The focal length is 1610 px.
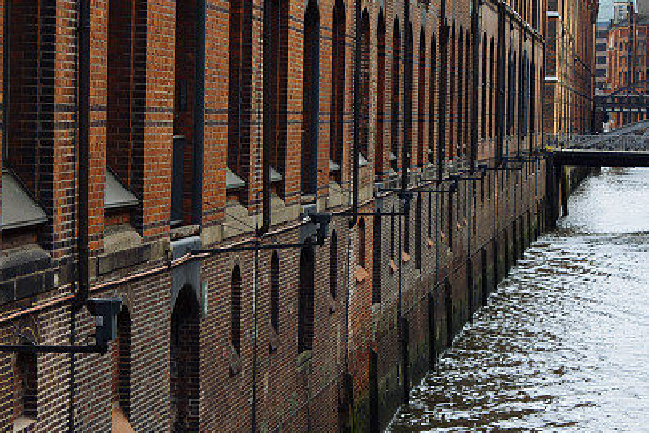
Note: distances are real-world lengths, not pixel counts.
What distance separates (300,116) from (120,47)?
6062mm

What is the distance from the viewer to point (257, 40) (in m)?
14.8

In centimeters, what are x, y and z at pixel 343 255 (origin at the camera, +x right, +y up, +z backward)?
(23, -47, -1920)

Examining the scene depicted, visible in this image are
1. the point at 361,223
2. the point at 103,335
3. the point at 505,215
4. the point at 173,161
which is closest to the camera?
the point at 103,335

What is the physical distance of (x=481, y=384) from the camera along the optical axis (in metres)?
25.6

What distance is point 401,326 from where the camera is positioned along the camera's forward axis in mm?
23487

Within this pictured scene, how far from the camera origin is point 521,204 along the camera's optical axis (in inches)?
1956

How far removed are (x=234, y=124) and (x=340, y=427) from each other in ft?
16.2

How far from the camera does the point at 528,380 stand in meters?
25.8

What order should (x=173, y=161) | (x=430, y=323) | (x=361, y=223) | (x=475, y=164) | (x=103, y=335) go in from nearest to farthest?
(x=103, y=335), (x=173, y=161), (x=361, y=223), (x=430, y=323), (x=475, y=164)

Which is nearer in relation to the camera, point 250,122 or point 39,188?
point 39,188

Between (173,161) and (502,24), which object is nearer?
(173,161)

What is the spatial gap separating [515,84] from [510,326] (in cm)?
1900

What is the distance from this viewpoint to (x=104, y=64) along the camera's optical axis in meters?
10.5

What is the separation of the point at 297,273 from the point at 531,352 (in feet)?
42.6

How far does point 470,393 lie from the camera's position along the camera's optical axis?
2464 centimetres

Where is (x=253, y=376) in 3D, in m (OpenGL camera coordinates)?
(-0.62, -1.42, -14.37)

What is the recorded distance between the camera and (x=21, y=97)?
9.49 metres

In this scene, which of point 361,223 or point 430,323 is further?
point 430,323

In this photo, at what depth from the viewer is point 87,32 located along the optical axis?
9627 millimetres

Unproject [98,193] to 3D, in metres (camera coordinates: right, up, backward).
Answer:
(-1.43, 0.15, -10.31)

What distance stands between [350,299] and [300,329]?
2.56 m

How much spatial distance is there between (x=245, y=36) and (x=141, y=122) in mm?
3445
